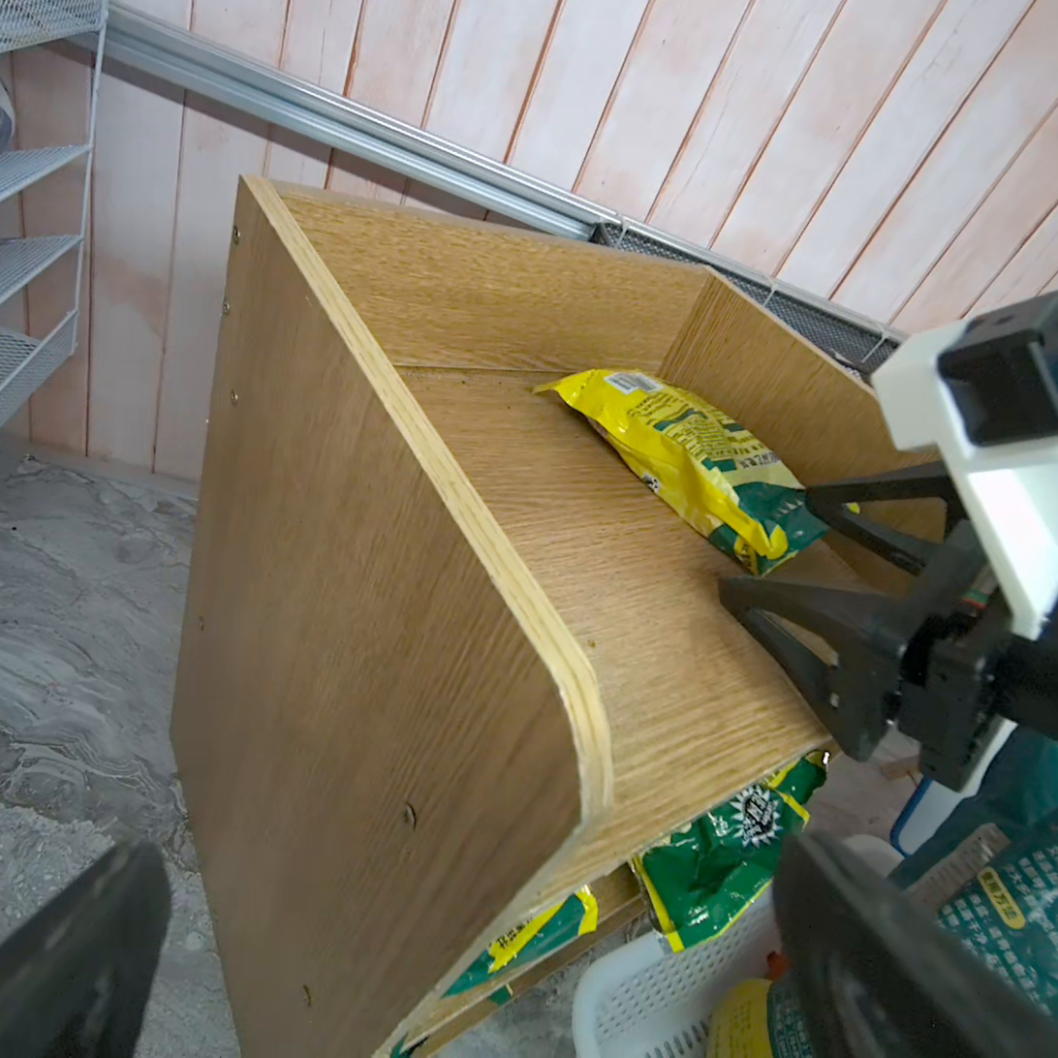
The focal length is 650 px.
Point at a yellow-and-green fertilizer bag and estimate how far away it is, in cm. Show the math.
Location: (684, 446)
Opposite edges: (593, 369), (802, 549)
Apparent size = sqrt((802 - 593)**2 + (549 - 369)**2) = 276 px
True size ~ 12.9 cm
Depth = focal length * true size / apparent size = 650 * 12.9 / 276 = 30.4 cm
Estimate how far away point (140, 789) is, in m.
0.46
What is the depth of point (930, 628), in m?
0.21
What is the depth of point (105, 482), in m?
0.65
